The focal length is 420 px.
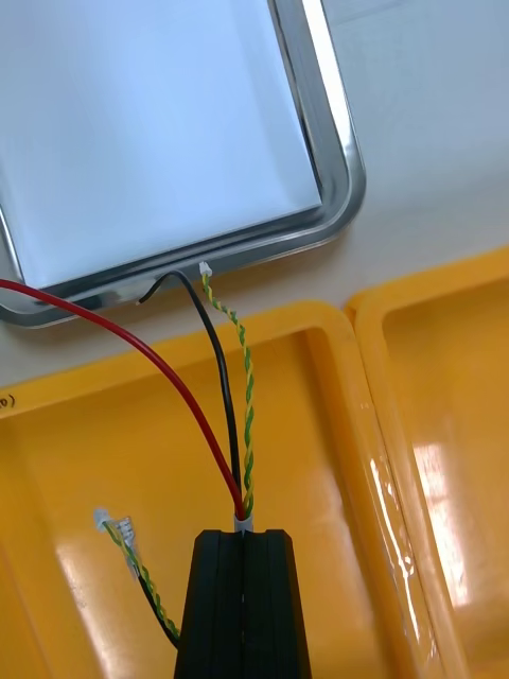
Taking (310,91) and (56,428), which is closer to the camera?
(310,91)

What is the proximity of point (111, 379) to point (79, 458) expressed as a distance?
0.361 ft

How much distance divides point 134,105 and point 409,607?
36.6cm

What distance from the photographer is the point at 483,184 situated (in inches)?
11.25

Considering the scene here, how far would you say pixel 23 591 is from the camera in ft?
1.055

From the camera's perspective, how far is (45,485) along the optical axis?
31.2cm

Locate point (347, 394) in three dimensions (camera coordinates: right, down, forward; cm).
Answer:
(5.7, 3.1, 23.7)

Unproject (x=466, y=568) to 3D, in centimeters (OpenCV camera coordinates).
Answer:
(17.1, 17.8, 32.1)

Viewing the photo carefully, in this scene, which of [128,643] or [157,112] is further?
[128,643]

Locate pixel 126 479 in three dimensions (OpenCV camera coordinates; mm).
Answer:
(-88, 104, 311)

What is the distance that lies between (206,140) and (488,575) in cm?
38.6

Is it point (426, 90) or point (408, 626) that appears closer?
point (408, 626)

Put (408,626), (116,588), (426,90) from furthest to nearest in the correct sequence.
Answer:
(116,588)
(426,90)
(408,626)

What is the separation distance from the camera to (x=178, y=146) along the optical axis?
280mm

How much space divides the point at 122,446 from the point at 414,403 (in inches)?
8.48

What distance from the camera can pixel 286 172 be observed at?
0.925 feet

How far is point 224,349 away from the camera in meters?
0.234

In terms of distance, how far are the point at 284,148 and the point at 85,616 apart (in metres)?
0.381

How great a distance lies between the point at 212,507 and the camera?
1.029ft

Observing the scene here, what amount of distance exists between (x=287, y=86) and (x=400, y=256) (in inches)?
5.39

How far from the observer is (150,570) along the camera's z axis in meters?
0.320

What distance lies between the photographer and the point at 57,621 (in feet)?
1.066

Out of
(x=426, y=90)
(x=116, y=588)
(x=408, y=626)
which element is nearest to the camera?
(x=408, y=626)
